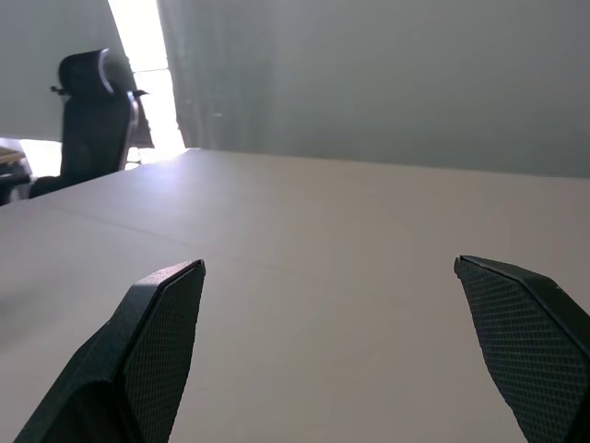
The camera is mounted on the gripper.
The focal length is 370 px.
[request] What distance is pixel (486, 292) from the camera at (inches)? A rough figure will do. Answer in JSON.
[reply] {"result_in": 3}
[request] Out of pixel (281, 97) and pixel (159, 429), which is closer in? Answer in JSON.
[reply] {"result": "pixel (159, 429)"}
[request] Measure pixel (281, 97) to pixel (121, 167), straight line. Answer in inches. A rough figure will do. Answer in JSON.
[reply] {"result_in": 21}
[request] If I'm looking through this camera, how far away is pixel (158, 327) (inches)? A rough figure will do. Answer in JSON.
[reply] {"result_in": 3}
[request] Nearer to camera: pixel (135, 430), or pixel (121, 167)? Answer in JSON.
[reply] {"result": "pixel (135, 430)"}
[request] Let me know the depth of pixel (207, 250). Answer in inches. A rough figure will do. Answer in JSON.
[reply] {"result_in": 16}
